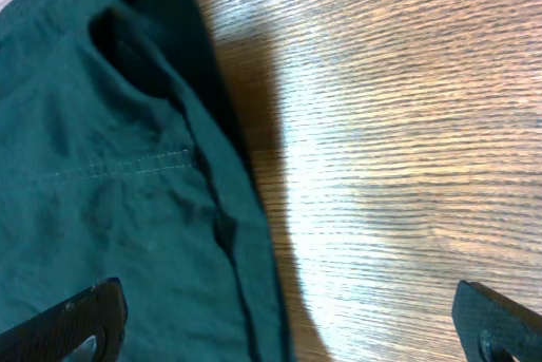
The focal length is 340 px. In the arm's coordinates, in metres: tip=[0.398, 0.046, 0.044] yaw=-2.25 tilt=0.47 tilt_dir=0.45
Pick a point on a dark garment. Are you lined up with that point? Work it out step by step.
Dark garment: pixel (109, 193)
Where the gripper would land: (352, 225)
Offset right in the picture ≈ -0.139 m
Offset up in the picture ≈ -0.002 m
Picture right, in the arm's axes = (cos(yaw), sin(yaw)) = (cos(-2.25), sin(-2.25)) = (-0.628, -0.778)
Picture up, in the arm's axes = (-sin(yaw), cos(yaw)) = (0.778, -0.628)
Move = offset right * picture right + offset up * picture up = -0.139 * (-0.628, -0.778) + (-0.002) * (0.778, -0.628) = (0.086, 0.109) m
Goal = tip + move = (0.398, 0.046) + (0.086, 0.109) = (0.484, 0.155) m
Length of the move = sqrt(0.086^2 + 0.109^2) = 0.139 m
Lined up (within 0.02 m)? 0.139 >= 0.02, so no
